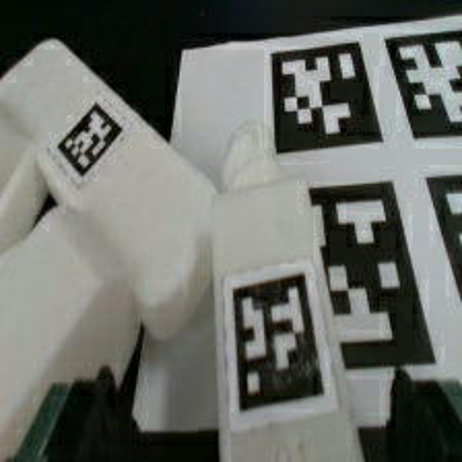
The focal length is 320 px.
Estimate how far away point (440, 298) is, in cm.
11.5
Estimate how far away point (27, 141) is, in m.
0.138
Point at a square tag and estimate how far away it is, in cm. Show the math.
Position in the image: (320, 97)
Edges: (275, 104), (369, 91)
Size in pixels = sqrt((369 - 275)^2 + (104 - 91)^2) = 95 px
Physical size: about 4.7 cm
Depth = focal length * physical size / size in pixels = 320 * 4.7 / 95 = 15.8 cm
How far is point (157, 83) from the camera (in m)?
0.186
